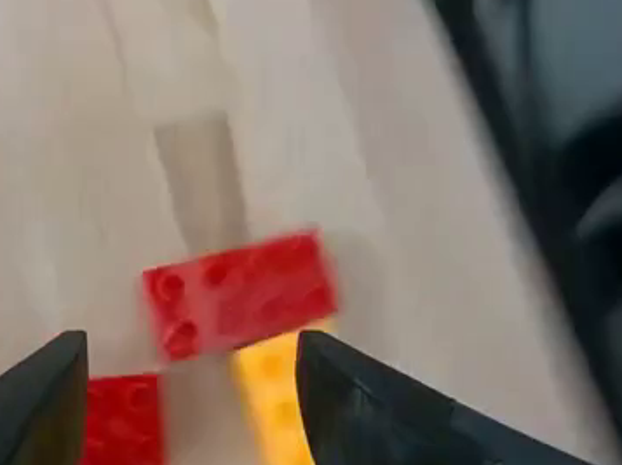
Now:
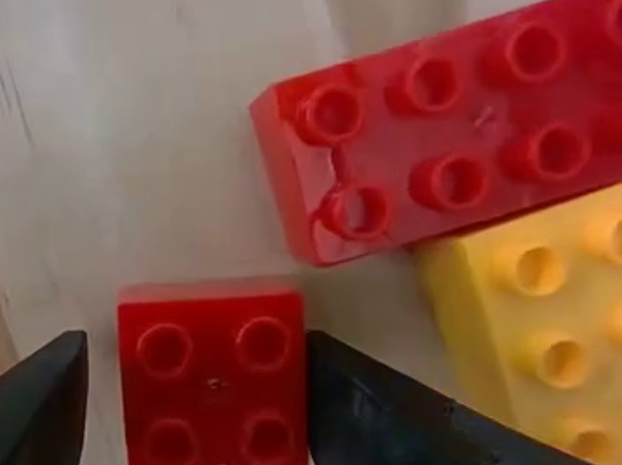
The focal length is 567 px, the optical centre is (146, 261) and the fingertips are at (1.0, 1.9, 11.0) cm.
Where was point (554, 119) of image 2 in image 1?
[274, 294]
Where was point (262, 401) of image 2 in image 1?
[143, 430]
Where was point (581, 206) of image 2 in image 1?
[289, 336]
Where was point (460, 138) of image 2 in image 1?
[232, 301]
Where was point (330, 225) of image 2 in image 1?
[172, 341]
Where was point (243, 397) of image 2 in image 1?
[132, 428]
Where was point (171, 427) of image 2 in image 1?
[94, 446]
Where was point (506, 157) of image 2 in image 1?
[253, 311]
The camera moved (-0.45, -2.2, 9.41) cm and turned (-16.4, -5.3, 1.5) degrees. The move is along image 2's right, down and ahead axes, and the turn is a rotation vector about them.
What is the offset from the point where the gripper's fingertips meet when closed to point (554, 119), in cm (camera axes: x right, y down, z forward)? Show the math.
Same point in image 1: (274, 294)
Lens distortion: small
With the camera's turn undone = (274, 294) rotated by (16.4, 5.3, -1.5) degrees = (334, 124)
Shift in x = 334 - 554 = -220 px
Pixels from centre = 334 - 146 = 188 px
Depth = (focal length * move right - pixels from centre * move ahead) / shift = (567 * (-0.45) - 188 * 9.41) / (-220) = (-255.15 - 1769.08) / (-220) = -2024.23 / (-220) = 9.2 cm
Right of the camera = (x - centre x) * depth / focal length = (554 - 146) * 9.2 / 567 = 6.6 cm
Down from the camera = (y - centre y) * depth / focal length = (119 - 261) * 9.2 / 567 = -2.3 cm
Offset = (right, down, depth) - fingertips = (6.6, -2.3, 9.2) - (1.0, 1.9, 11.0) = (5.6, -4.2, -1.8) cm
Between the fingers? no
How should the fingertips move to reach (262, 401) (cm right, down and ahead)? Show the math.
Same point in image 1: (143, 430)
Lens distortion: small
With the camera's turn undone = (143, 430) rotated by (16.4, 5.3, -1.5) degrees = (197, 263)
Shift in y = 263 - 401 = -138 px
Pixels from centre = 263 - 261 = 2 px
Depth = (focal length * move down - pixels from centre * move ahead) / shift = (567 * (-2.2) - 2 * 9.41) / (-138) = (-1247.4 - 18.82) / (-138) = -1266.22 / (-138) = 9.2 cm
Right of the camera = (x - centre x) * depth / focal length = (262 - 146) * 9.2 / 567 = 1.9 cm
Down from the camera = (y - centre y) * depth / focal length = (401 - 261) * 9.2 / 567 = 2.3 cm
Offset = (right, down, depth) - fingertips = (1.9, 2.3, 9.2) - (1.0, 1.9, 11.0) = (0.9, 0.4, -1.8) cm
Between the fingers? yes
